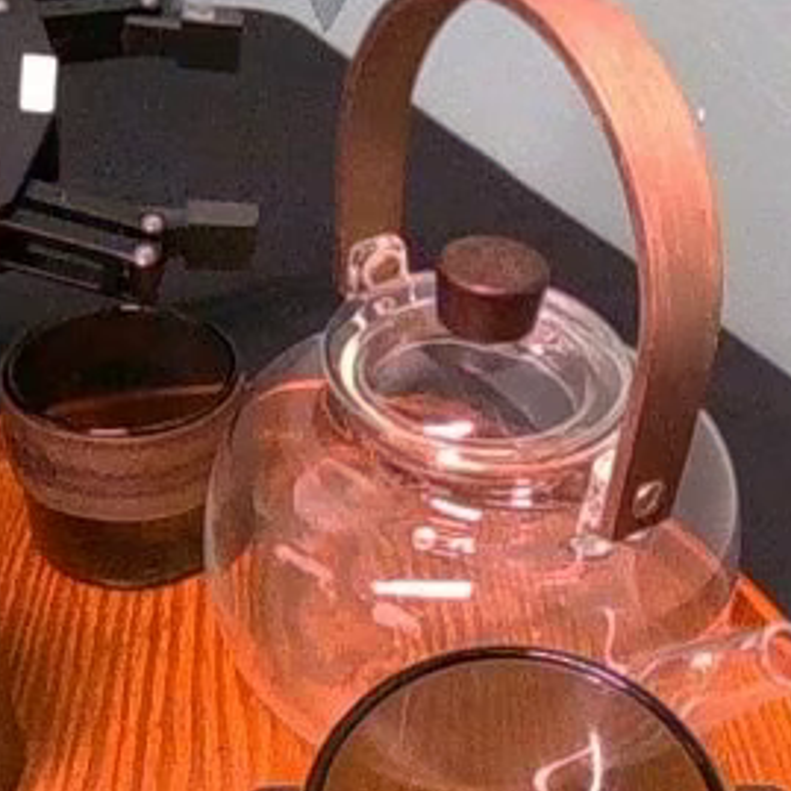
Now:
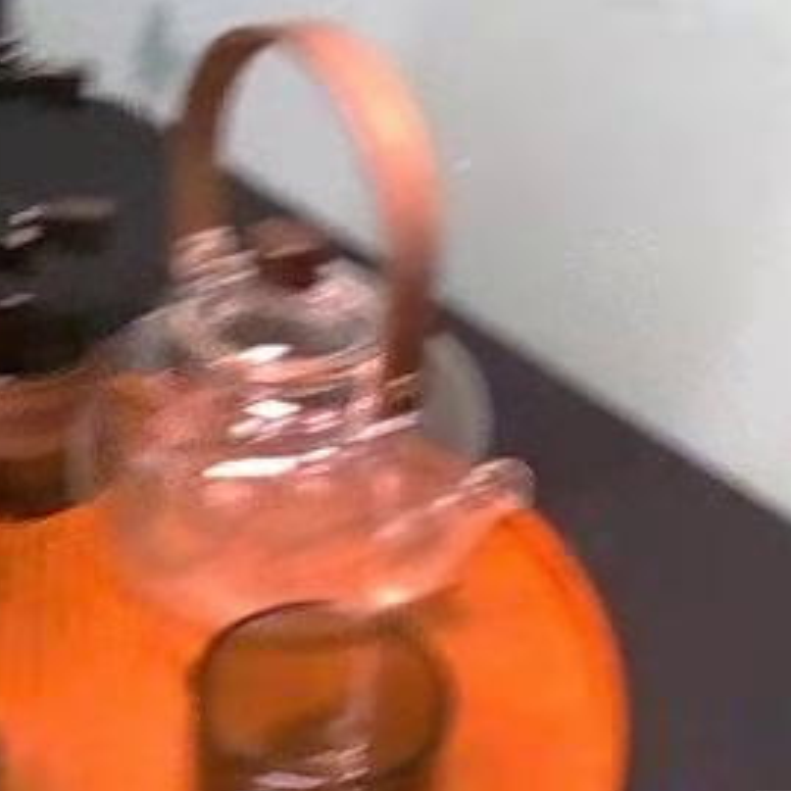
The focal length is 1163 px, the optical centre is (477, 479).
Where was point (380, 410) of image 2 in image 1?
[609, 525]
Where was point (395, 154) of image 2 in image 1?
[661, 176]
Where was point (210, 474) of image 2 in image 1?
[371, 592]
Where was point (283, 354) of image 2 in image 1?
[476, 433]
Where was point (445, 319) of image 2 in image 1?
hidden
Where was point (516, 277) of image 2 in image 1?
[755, 259]
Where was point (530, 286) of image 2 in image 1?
[774, 272]
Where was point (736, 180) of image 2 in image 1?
out of view
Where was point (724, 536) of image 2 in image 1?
out of view
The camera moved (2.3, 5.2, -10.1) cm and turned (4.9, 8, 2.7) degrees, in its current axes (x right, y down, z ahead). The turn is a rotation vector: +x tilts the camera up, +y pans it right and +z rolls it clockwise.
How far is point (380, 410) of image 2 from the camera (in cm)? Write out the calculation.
Same point in image 1: (609, 525)
Lens distortion: small
Corrected for the turn = (609, 525) rotated by (-4.9, -8, -2.7) degrees = (451, 622)
Shift in y = 622 − 410 = 212 px
Pixels from centre = 622 − 479 = 143 px
Depth = (focal length × move down − pixels from centre × move ahead) / shift = (1163 × 5.2 − 143 × (-10.1)) / 212 = (6047.6 − (-1444.3)) / 212 = 7491.9 / 212 = 35.3 cm
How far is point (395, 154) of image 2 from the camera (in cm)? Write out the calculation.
Same point in image 1: (661, 176)
Lens distortion: small
Corrected for the turn = (661, 176) rotated by (-4.9, -8, -2.7) degrees = (484, 279)
Shift in y = 279 − 154 = 125 px
Pixels from centre = 279 − 479 = -200 px
Depth = (focal length × move down − pixels from centre × move ahead) / shift = (1163 × 5.2 − (-200) × (-10.1)) / 125 = (6047.6 − 2020) / 125 = 4027.6 / 125 = 32.2 cm
